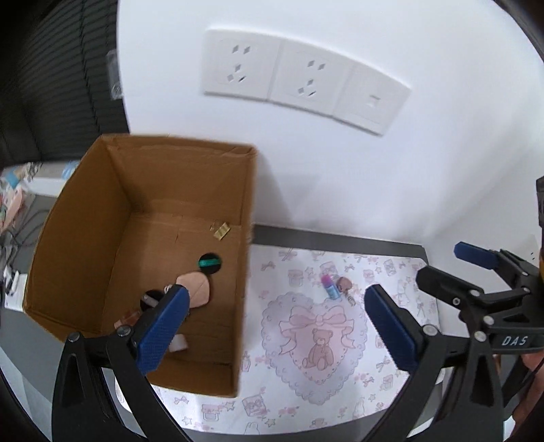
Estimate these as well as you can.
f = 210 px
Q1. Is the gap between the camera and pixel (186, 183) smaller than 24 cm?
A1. No

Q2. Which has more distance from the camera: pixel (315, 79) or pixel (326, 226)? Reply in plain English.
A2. Comparing pixel (315, 79) and pixel (326, 226), the more distant object is pixel (326, 226).

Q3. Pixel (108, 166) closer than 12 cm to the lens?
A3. No

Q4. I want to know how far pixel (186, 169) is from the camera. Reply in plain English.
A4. Seen from the camera, pixel (186, 169) lies at a depth of 29.7 cm.

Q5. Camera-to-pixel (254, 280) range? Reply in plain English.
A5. Pixel (254, 280) appears at a camera distance of 37.8 cm.

